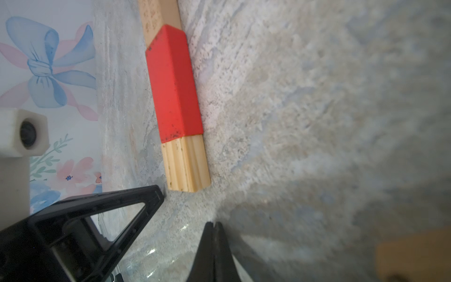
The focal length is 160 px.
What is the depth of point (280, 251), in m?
0.071
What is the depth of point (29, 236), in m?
0.095
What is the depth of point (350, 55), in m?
0.048
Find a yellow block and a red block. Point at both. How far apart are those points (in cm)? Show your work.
Yellow block: pixel (184, 151), depth ~ 9.0 cm
Red block: pixel (173, 85), depth ~ 9.0 cm
Offset in the image plane ~ 3.5 cm
Depth offset = 9.0 - 9.0 = 0.0 cm
Distance = sqrt(offset in the image plane**2 + depth offset**2) = sqrt(3.5**2 + 0.0**2) = 3.5 cm
